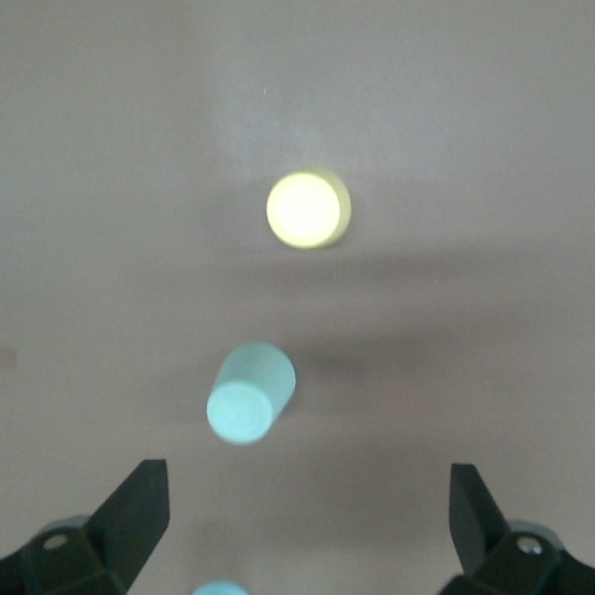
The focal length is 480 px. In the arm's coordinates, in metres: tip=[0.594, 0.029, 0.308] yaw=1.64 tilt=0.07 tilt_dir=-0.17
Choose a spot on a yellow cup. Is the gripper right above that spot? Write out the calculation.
Yellow cup: at (309, 208)
Going straight down, the gripper lands at: (336, 302)
Gap right in the image ≈ -0.018 m
Gap up in the image ≈ 0.089 m
Image right, in the arm's axes = (cos(yaw), sin(yaw)) = (cos(1.64), sin(1.64)) = (-0.069, 0.998)
Image up, in the arm's axes = (-sin(yaw), cos(yaw)) = (-0.998, -0.069)
Move = gap right × image right + gap up × image up = -0.018 × (-0.069, 0.998) + 0.089 × (-0.998, -0.069) = (-0.088, -0.024) m
Target = tip + move = (0.594, 0.029) + (-0.088, -0.024) = (0.506, 0.005) m
Length of the move = √((-0.088)² + (-0.024)²) = 0.091 m
Lined up (within 0.02 m)? 0.091 ≥ 0.02, so no
